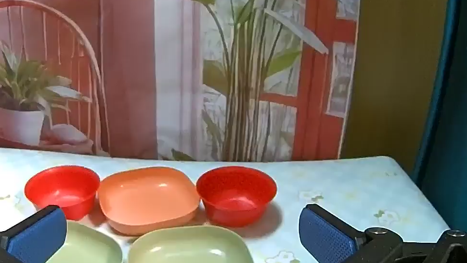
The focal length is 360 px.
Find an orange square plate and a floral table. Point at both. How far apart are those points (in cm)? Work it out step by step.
Orange square plate: pixel (147, 197), depth ≈ 57.4 cm
Floral table: pixel (343, 195), depth ≈ 57.5 cm
Offset in the image plane ≈ 33.8 cm
Depth offset = 57.5 − 57.4 = 0.1 cm
Straight-line distance = √(offset in the image plane² + depth offset²) = √(33.8² + 0.1²) = 33.8 cm
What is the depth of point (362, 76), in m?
0.67
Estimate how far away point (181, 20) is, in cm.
67.5
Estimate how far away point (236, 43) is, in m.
0.68
